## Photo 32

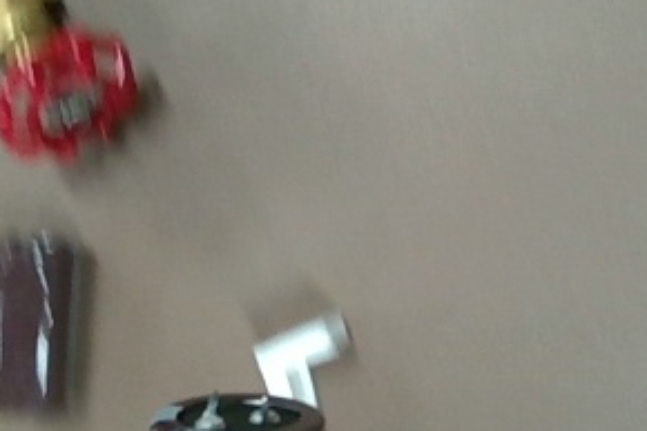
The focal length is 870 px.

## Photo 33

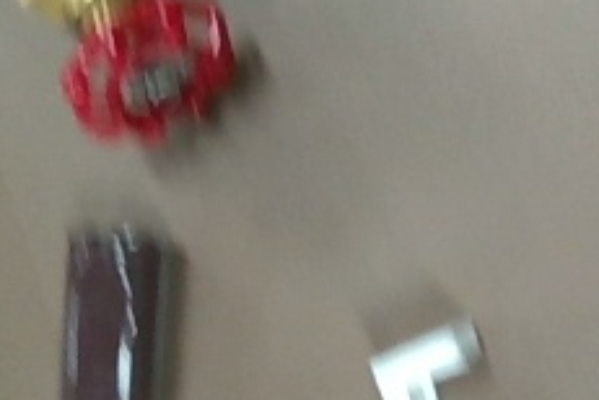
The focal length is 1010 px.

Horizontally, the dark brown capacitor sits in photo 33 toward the left.
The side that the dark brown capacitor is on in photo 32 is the left.
